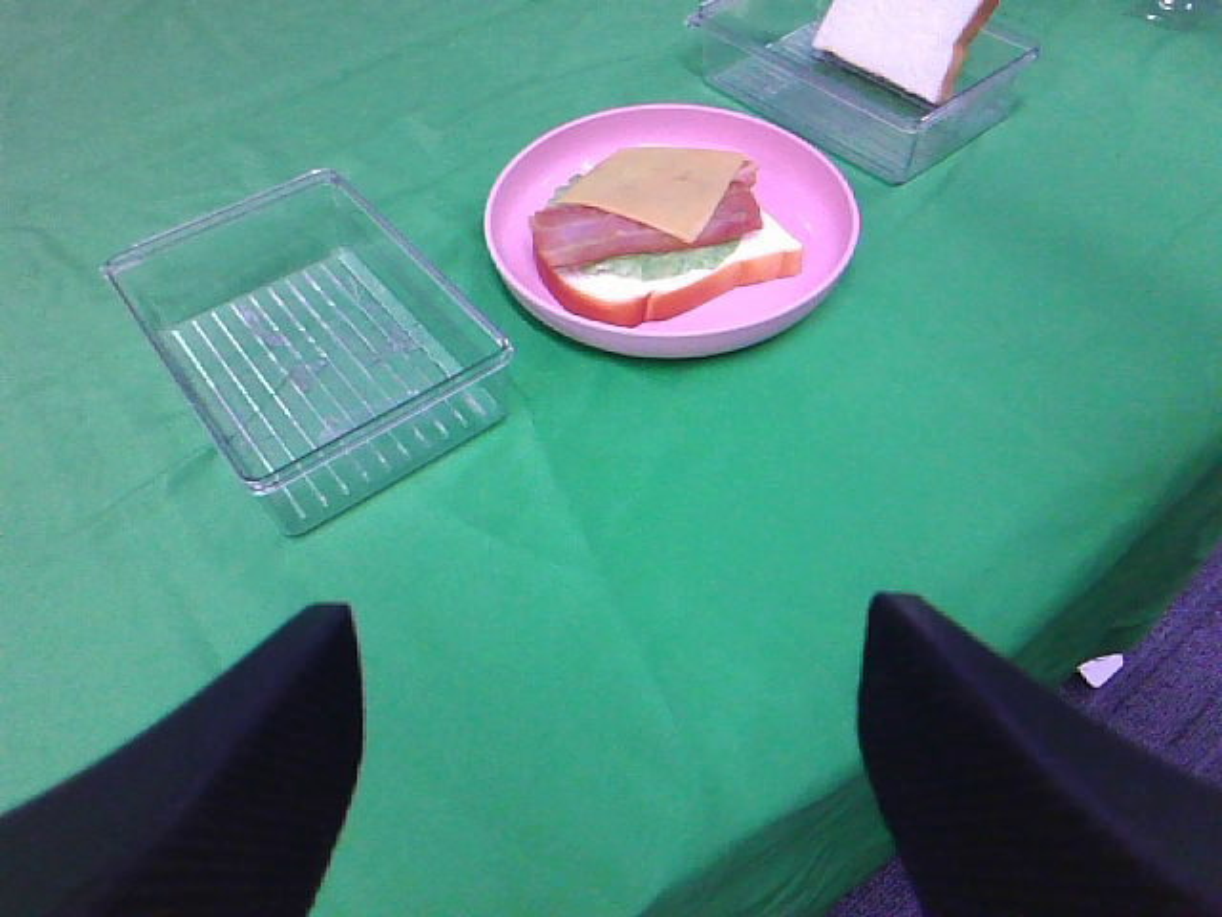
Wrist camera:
### Find the distance between the sandwich seen at (659,230) and the camera. (in m)
About 0.518 m.

### Find the distance between the bread slice seen at (766,253) and the camera. (in m)
About 0.521 m.

### Find the distance between the round pink plate and the camera. (in m)
About 0.567 m.

### What's the sandwich seen at (659,230)'s width (m)?
I'd say 0.128 m.

